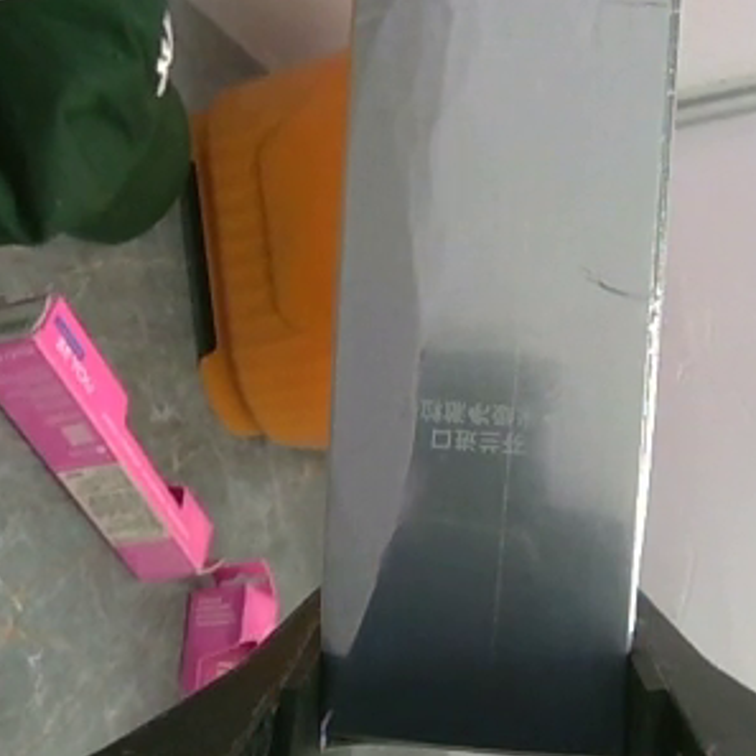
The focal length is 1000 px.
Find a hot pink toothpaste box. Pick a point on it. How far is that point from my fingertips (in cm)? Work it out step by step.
Where the fingertips would meet: pixel (476, 594), depth ≈ 14.9 cm
Hot pink toothpaste box: pixel (29, 350), depth ≈ 42.0 cm
Forward = object depth - fingertip depth = 42.0 - 14.9 = 27.1 cm
Right of the fingertips ≈ -19.2 cm
Down from the fingertips ≈ -6.9 cm
Total distance = sqrt(forward^2 + right^2 + down^2) = sqrt(27.1^2 + (-19.2)^2 + (-6.9)^2) = 33.9 cm
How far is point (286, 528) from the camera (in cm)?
72.3
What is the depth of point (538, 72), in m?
0.111
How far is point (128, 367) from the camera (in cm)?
55.2
